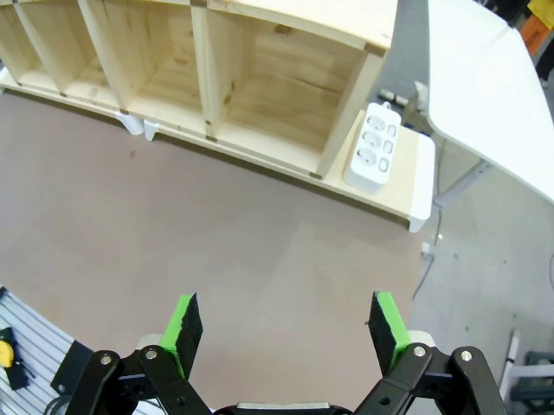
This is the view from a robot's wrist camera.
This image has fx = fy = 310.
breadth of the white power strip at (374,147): 6.6cm.
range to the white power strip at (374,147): 52.2cm.
